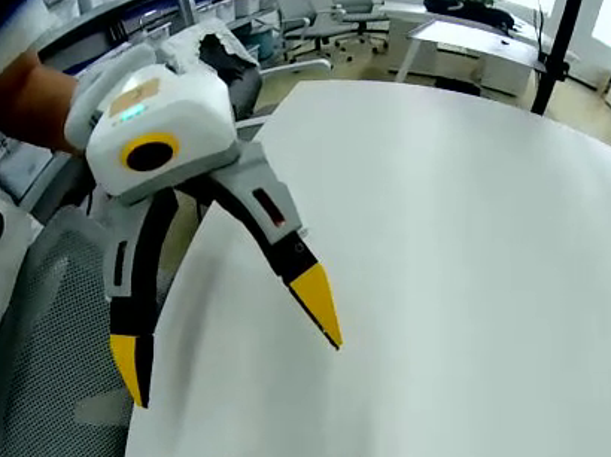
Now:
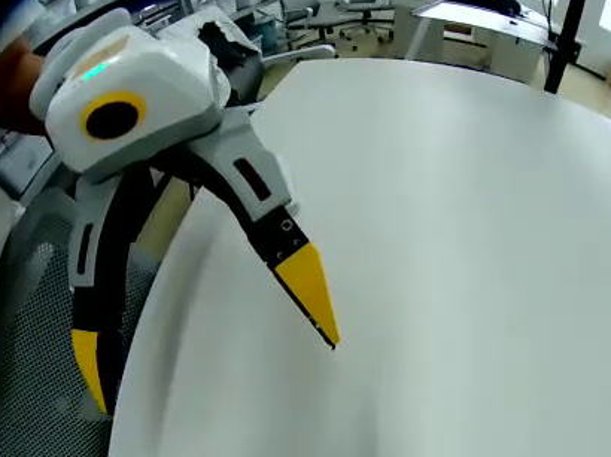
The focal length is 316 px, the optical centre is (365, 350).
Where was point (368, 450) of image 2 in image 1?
[366, 450]
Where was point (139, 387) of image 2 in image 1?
[155, 392]
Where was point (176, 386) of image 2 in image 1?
[192, 391]
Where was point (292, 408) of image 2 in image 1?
[300, 410]
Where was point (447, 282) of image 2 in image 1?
[436, 299]
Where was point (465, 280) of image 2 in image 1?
[452, 298]
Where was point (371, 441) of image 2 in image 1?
[370, 439]
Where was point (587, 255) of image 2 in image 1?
[566, 272]
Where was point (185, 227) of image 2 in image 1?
[198, 240]
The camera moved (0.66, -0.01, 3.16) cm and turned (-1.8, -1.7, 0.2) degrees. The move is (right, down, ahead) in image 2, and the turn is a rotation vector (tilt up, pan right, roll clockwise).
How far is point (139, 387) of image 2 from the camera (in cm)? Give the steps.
Same point in image 1: (155, 392)
Lens distortion: too large to triangulate
Depth ≈ 21.3 cm
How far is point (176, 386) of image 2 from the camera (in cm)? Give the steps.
Same point in image 1: (192, 391)
Lens distortion: too large to triangulate
Depth ≈ 21.3 cm
